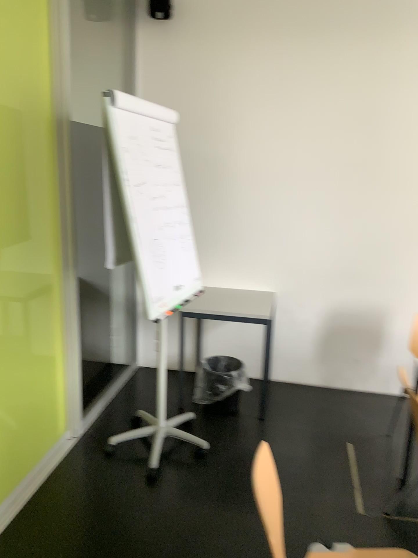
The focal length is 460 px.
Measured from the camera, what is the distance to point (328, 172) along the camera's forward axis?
3.25 m

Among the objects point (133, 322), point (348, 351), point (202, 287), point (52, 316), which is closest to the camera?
point (52, 316)

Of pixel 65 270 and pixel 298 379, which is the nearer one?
pixel 65 270

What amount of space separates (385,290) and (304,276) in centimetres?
58

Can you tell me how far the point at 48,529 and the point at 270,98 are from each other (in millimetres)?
2867

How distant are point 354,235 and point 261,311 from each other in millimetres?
915

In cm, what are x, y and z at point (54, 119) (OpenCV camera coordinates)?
(-79, -78, 238)

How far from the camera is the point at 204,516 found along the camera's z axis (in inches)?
86.8

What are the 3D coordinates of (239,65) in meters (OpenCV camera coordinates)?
(0.22, -1.44, 3.22)

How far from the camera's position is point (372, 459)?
2.68 m

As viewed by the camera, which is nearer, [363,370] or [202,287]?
[202,287]

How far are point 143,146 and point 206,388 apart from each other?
166 centimetres

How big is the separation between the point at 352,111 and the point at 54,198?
204 centimetres

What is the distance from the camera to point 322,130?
3.20m

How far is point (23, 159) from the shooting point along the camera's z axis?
2.12 metres

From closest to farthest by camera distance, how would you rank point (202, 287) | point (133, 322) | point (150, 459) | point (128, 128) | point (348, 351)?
point (128, 128) < point (150, 459) < point (202, 287) < point (348, 351) < point (133, 322)

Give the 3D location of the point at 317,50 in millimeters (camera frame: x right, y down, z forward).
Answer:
(733, -1486, 3100)

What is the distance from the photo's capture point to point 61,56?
2.33 m

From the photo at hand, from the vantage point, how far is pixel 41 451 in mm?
2486

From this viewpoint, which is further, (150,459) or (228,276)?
(228,276)

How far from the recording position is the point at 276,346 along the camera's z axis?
3588mm

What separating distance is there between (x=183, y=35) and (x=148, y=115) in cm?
129

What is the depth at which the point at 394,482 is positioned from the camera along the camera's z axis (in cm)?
247
